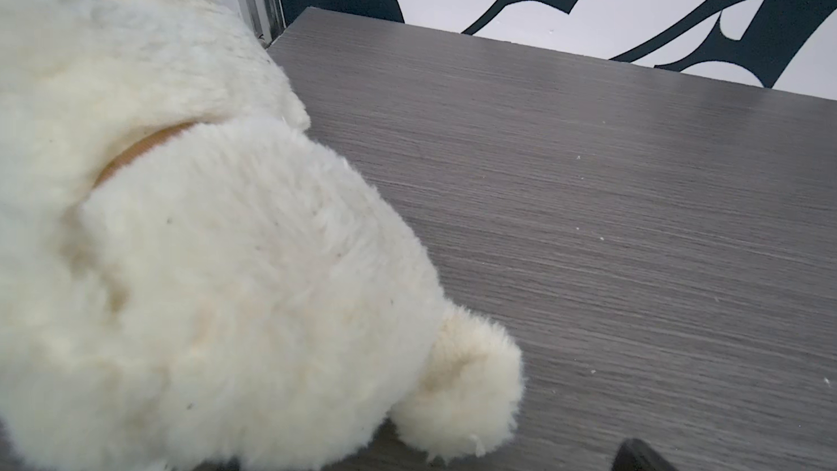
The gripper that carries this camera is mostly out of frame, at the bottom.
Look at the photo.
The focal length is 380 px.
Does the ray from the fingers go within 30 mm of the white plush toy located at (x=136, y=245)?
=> No.
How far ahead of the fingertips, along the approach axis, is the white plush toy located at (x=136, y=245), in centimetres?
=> 1.5
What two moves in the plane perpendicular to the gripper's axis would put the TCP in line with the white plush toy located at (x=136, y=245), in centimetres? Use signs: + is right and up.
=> -6.5, 5.0
